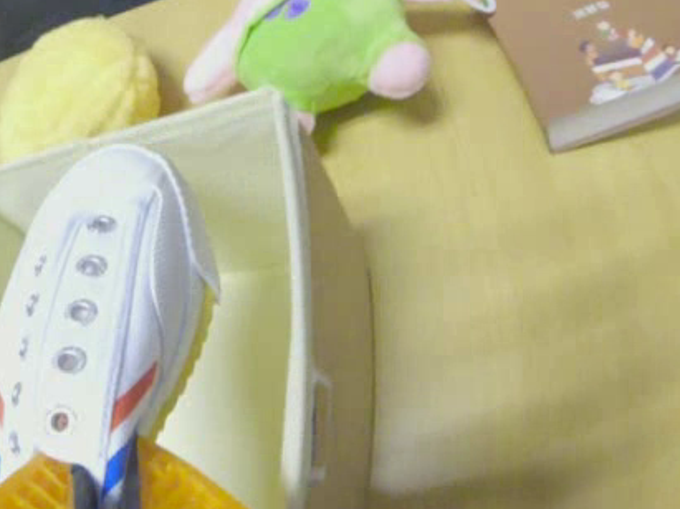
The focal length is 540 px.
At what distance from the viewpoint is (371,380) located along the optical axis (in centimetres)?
30.5

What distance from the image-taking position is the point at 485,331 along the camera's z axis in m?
0.325

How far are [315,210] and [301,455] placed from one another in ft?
0.318

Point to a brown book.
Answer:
(588, 20)

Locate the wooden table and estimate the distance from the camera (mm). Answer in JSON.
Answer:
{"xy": [563, 344], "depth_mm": 310}

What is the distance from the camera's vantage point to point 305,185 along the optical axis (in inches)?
7.39

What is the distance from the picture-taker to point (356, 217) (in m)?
0.377

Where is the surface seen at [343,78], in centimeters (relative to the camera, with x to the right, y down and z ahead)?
(0.9, -13.1, 34.7)

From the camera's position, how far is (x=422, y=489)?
286mm

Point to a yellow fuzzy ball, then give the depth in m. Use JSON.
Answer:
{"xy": [81, 86], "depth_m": 0.380}

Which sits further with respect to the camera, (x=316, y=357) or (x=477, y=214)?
(x=477, y=214)

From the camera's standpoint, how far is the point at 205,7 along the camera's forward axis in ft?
1.710

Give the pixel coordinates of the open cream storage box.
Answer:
(321,278)

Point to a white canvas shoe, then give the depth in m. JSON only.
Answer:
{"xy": [86, 311], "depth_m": 0.136}

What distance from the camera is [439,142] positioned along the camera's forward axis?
0.386 meters

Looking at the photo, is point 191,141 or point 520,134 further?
point 520,134

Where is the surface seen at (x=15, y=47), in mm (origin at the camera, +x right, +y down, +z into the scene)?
(-489, -392, 694)

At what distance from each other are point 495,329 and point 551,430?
0.080 m

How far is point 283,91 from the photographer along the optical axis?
1.168 ft

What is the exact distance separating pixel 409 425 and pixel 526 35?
0.312m

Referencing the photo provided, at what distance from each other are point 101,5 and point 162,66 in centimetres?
31.3
